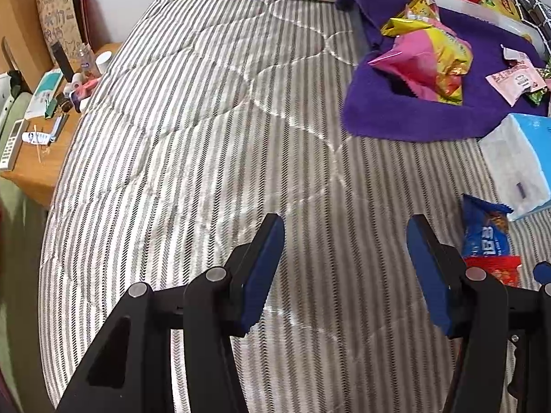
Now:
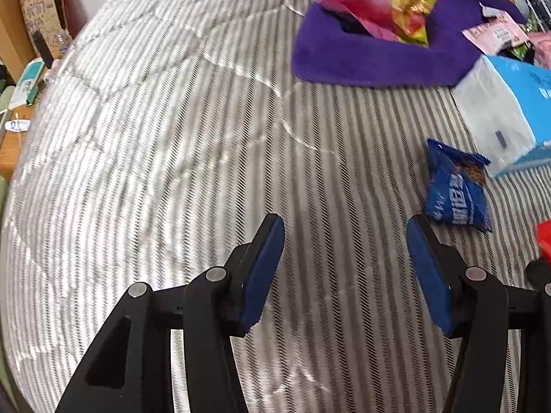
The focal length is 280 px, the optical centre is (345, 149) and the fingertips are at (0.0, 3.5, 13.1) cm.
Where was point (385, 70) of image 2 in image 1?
[426, 127]
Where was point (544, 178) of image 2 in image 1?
out of view
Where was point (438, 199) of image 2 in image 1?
[473, 249]
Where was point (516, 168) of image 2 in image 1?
[531, 213]
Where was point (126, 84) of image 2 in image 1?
[176, 126]
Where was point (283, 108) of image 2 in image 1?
[337, 162]
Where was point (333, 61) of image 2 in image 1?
[381, 119]
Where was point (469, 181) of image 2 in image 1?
[497, 231]
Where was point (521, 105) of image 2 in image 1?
[540, 162]
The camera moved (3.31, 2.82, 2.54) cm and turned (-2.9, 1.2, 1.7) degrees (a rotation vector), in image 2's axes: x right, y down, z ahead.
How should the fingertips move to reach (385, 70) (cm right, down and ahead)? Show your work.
Same point in image 1: (426, 127)
Lens distortion: small
Without the rotation = (426, 127) rotated by (2.9, -1.2, -1.7) degrees = (419, 111)
Parallax in y = 111 - 70 = 41 px
Pixels from centre = 111 - 149 = -38 px
Depth = (focal length * move down - pixels from centre * move ahead) / parallax = (280 * 2.82 - (-38) * 2.54) / 41 = (789.6 - (-96.52)) / 41 = 886.12 / 41 = 21.6 cm
Right of the camera ~ 3.2 cm
Down from the camera ~ -6.4 cm
From the fingertips = (right, down, depth) - fingertips = (3.2, -6.4, 21.6) - (0.0, 3.5, 13.1) = (3.2, -9.9, 8.5) cm
Between the fingers? no
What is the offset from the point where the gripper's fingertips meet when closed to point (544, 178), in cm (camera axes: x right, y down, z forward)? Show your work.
Same point in image 1: out of view, so can't triangulate
Estimated depth ~ 22.0 cm
Right of the camera ~ 19.3 cm
Down from the camera ~ 2.8 cm
From the fingertips = (right, down, depth) - fingertips = (19.3, 2.8, 22.0) - (0.0, 3.5, 13.1) = (19.3, -0.7, 8.9) cm
Between the fingers? no
